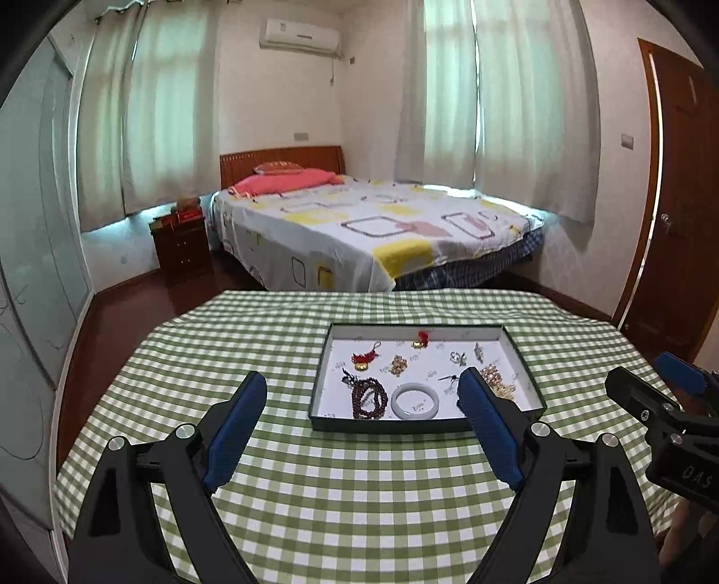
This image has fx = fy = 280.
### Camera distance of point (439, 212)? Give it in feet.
Depth: 4.2 ft.

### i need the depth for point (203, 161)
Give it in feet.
It's about 6.1 ft away.

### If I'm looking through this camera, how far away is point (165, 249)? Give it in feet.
Point (165, 249) sits about 5.6 ft away.

